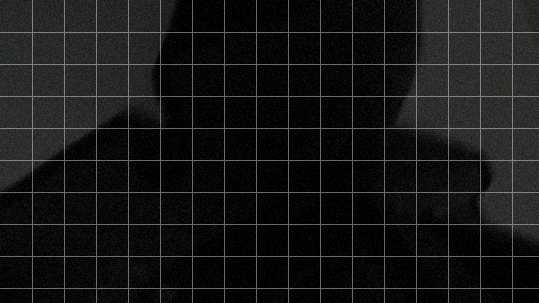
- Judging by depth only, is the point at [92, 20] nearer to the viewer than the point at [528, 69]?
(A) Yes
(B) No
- A
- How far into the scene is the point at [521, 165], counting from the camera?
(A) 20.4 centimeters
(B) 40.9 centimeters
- A
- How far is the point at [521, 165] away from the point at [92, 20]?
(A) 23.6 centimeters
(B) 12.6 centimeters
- A
